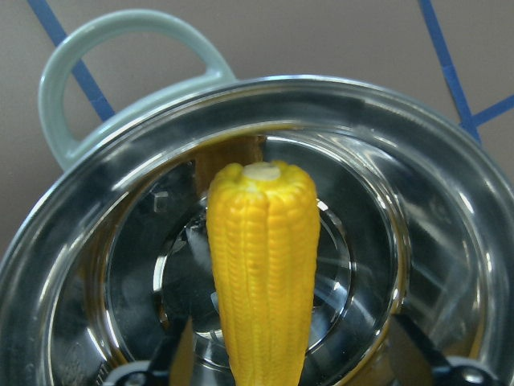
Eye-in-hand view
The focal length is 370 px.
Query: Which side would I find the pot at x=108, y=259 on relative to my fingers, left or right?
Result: left
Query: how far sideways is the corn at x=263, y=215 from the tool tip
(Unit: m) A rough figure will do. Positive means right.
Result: -0.01
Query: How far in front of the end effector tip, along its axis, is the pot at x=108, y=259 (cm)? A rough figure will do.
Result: 5
